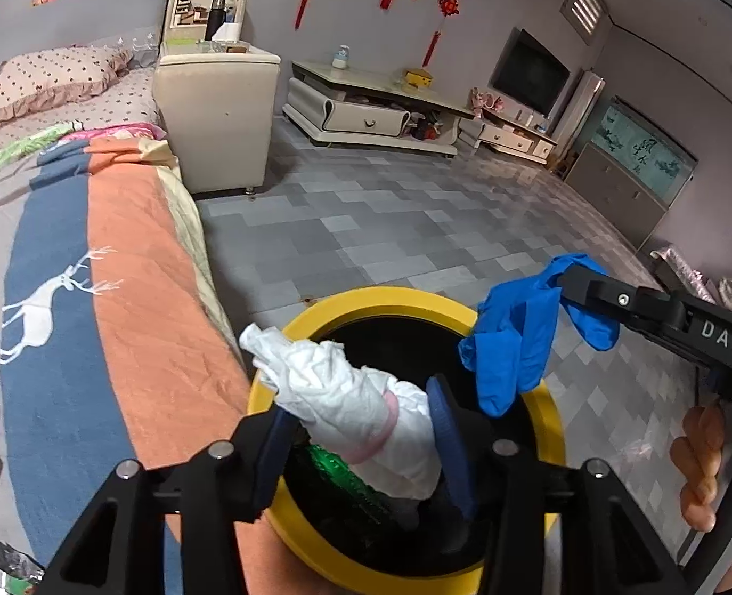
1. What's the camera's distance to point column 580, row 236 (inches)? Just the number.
95.8
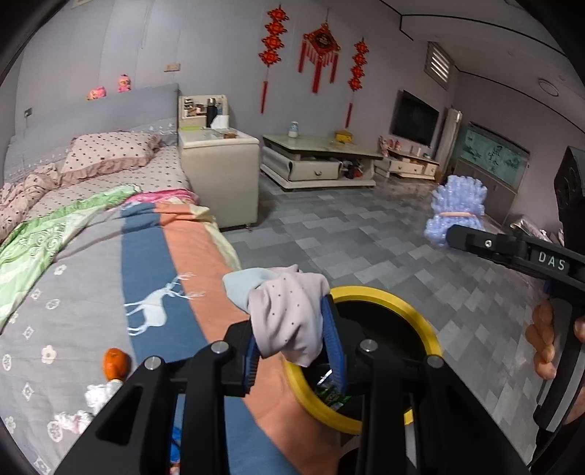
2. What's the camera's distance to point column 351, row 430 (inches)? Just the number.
8.1
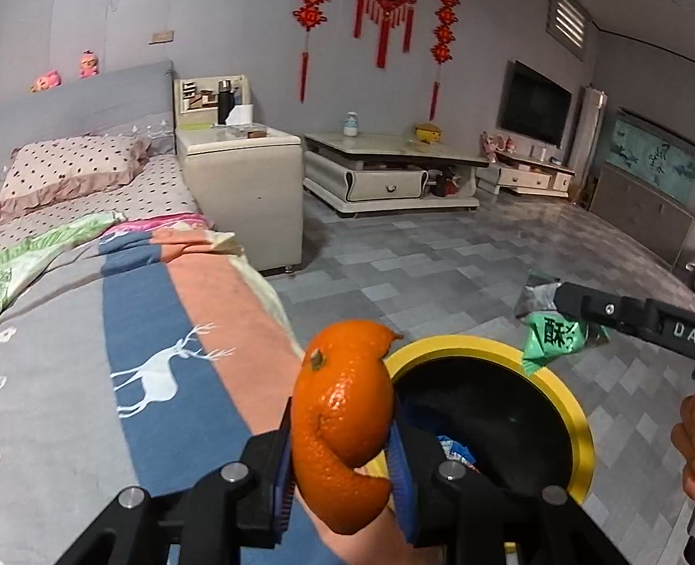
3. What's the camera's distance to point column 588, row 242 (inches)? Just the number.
106.6
